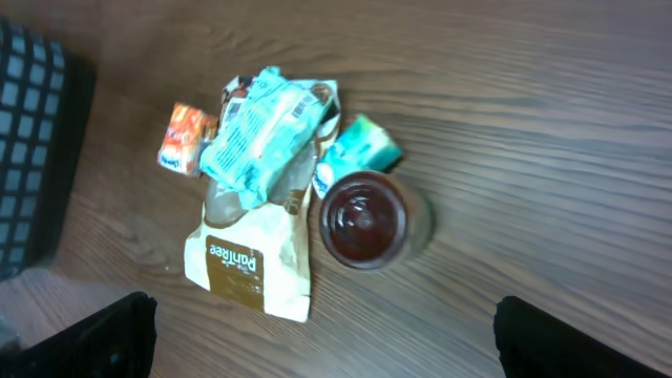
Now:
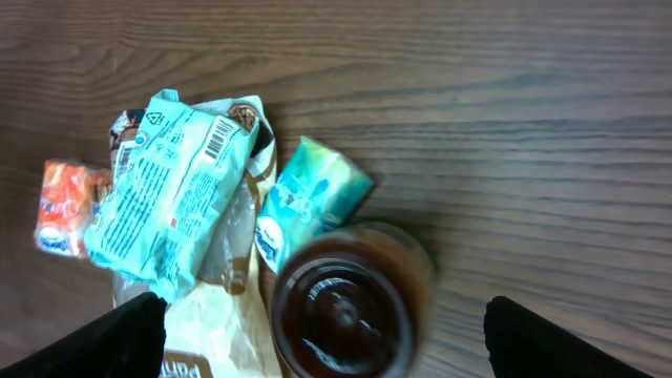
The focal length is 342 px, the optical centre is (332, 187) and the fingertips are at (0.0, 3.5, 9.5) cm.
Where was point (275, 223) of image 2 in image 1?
[330, 167]
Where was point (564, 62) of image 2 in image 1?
[553, 93]
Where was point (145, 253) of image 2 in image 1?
[239, 172]
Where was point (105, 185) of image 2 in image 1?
[211, 127]
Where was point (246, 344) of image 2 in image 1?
[290, 250]
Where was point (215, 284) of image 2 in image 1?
[278, 204]
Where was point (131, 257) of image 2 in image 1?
[230, 173]
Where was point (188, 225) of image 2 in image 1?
[270, 159]
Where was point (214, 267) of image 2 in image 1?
[280, 193]
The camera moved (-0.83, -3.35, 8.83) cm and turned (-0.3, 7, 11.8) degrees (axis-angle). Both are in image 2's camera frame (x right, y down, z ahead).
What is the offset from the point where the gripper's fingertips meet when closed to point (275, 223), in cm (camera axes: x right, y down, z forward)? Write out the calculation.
Match in image 1: (330, 167)
Lens distortion: small
With the camera's turn undone = (330, 167) rotated by (0.3, -7, -11.8) degrees = (284, 170)
Disparity in y = 170 - 223 = -53 px
Pixels from centre = 170 - 187 = -17 px
Depth = (focal length * move down - pixels from centre * move ahead) / disparity = (342 * (-3.35) - (-17) * 8.83) / (-53) = (-1145.7 - (-150.11)) / (-53) = -995.59 / (-53) = 18.8 cm
Right of the camera = (x - centre x) * depth / focal length = (275 - 332) * 18.8 / 342 = -3.1 cm
Down from the camera = (y - centre y) * depth / focal length = (223 - 187) * 18.8 / 342 = 2.0 cm
Offset = (right, down, depth) - fingertips = (-3.1, 2.0, 18.8) - (0.0, 3.5, 9.5) = (-3.1, -1.5, 9.3) cm
Between the fingers? no
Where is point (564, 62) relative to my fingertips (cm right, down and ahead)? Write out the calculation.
Match in image 1: (553, 93)
Lens distortion: small
With the camera's turn undone = (553, 93) rotated by (0.3, -7, -11.8) degrees = (477, 61)
Disparity in x = 477 - 564 = -87 px
Pixels from centre = 477 - 332 = 145 px
Depth = (focal length * move right - pixels from centre * move ahead) / disparity = (342 * (-0.83) - 145 * 8.83) / (-87) = (-283.86 - 1280.35) / (-87) = -1564.21 / (-87) = 18.0 cm
Right of the camera ≈ 12.4 cm
Down from the camera ≈ -6.6 cm
Offset = (right, down, depth) - fingertips = (12.4, -6.6, 18.0) - (0.0, 3.5, 9.5) = (12.4, -10.1, 8.5) cm
Between the fingers? no
